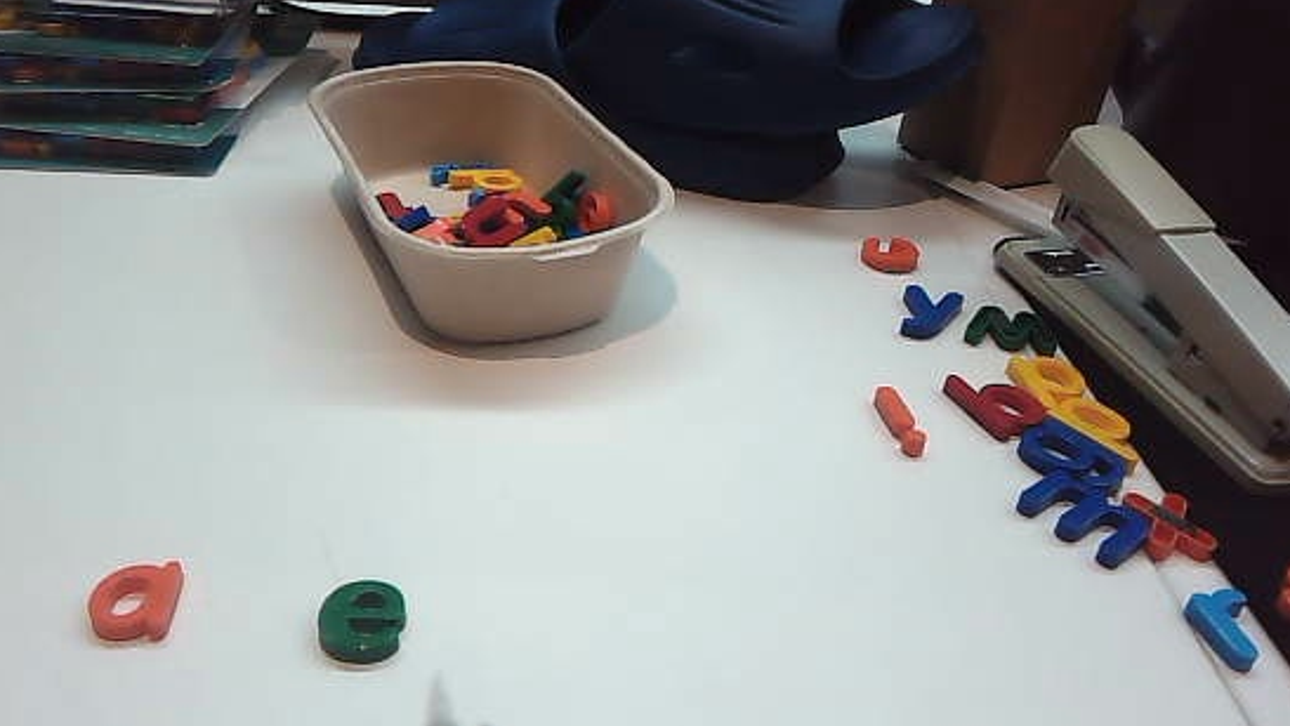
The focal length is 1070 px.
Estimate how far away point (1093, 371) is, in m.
0.397
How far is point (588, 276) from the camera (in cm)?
37.8
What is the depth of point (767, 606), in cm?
29.5
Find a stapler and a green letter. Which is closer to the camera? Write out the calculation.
Stapler: at (1180, 288), depth: about 37.2 cm
Green letter: at (366, 621), depth: about 27.8 cm
Compare the depths: 27.8 < 37.2
Answer: green letter
